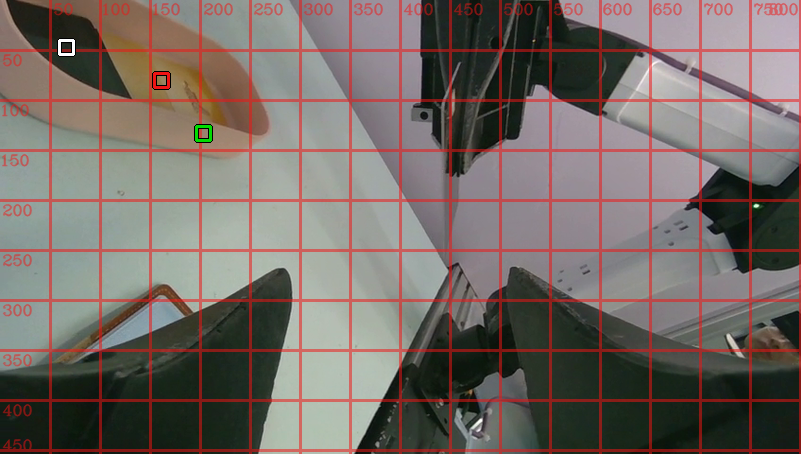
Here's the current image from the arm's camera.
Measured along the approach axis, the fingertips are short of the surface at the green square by 16.2 cm.
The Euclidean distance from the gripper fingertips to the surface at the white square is 27.3 cm.
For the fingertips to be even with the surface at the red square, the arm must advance 21.0 cm.
